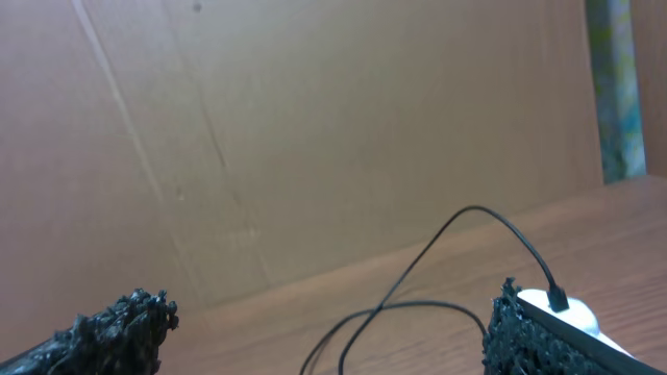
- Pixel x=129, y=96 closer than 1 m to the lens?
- Yep
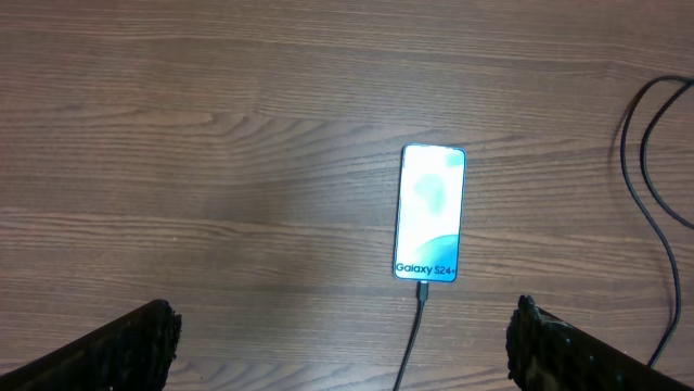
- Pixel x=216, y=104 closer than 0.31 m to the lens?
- Nope
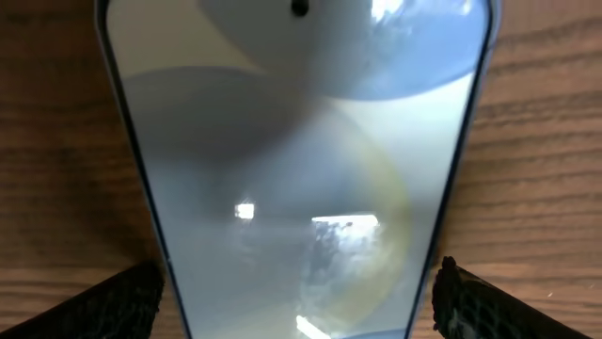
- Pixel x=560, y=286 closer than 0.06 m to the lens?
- Nope
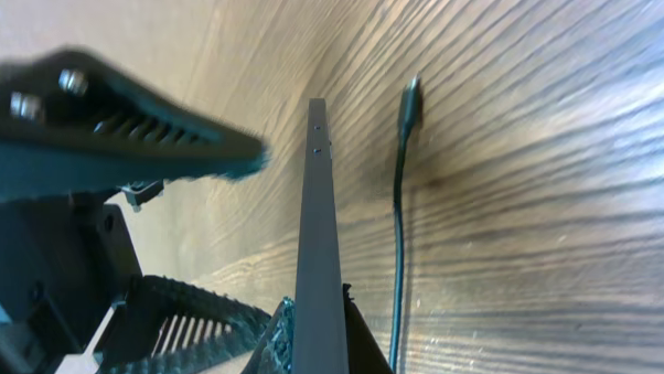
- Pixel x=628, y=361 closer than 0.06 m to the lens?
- Nope
